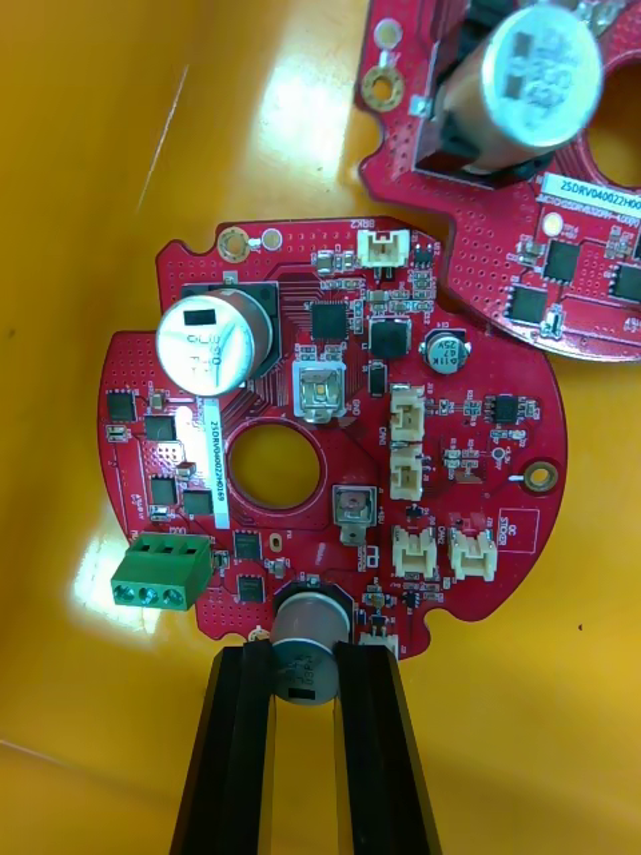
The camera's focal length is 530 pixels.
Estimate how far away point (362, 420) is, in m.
0.103
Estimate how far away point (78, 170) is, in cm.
9.1
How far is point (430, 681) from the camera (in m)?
0.124
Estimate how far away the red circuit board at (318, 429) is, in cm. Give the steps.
Physical size: about 9.4 cm
Edges: (99, 408), (565, 454)
Apparent size = sqrt((565 - 99)^2 + (454 - 408)^2) = 468 px
Distance = focal length * physical size / apparent size = 530 * 9.4 / 468 = 10.6 cm
